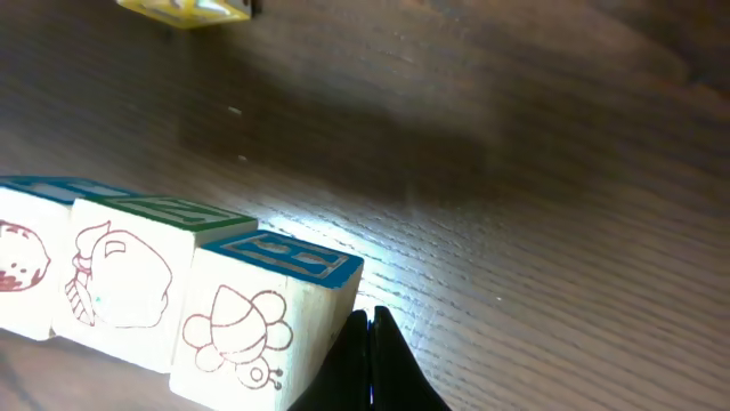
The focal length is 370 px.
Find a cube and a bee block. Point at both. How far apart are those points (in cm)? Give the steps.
Cube: at (37, 198), depth ≈ 8.5 cm
Bee block: at (269, 298), depth ≈ 7.3 cm
Difference across the image ≈ 6.1 cm
Depth difference = 8.5 - 7.3 = 1.2 cm
Distance = √(difference across the image² + depth difference²) = √(6.1² + 1.2²) = 6.2 cm
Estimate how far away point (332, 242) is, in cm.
13.7
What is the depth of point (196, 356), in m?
0.08
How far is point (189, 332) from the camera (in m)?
0.08
